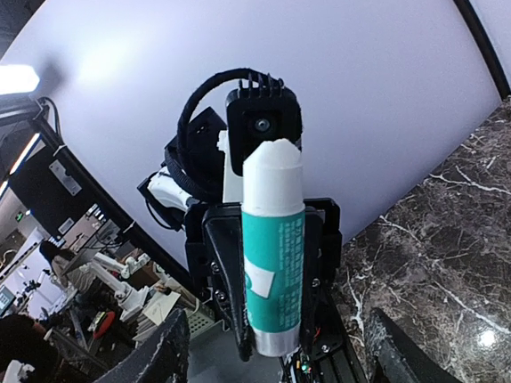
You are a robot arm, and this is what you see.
- From the camera, how far is the teal-and-white glue stick seen at <272, 198>?
- 3.9 inches
- narrower than 2 inches, the teal-and-white glue stick seen at <272, 198>? Yes or no?
- yes
